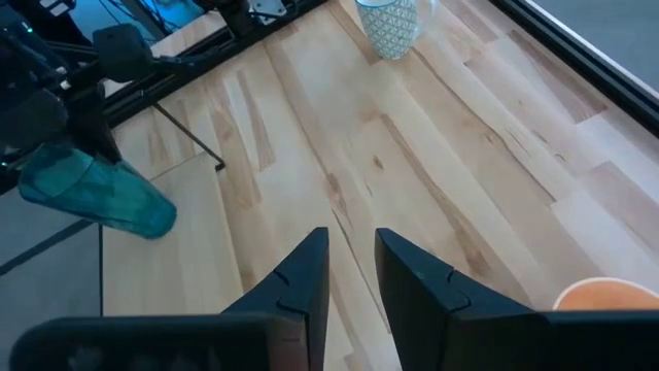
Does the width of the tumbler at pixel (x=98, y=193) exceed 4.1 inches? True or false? false
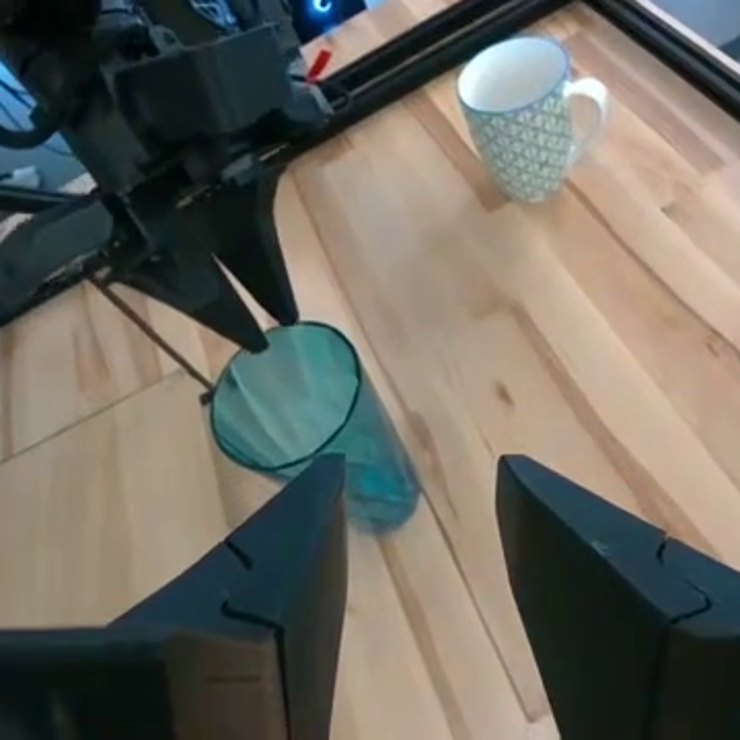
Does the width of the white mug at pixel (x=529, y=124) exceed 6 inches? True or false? false
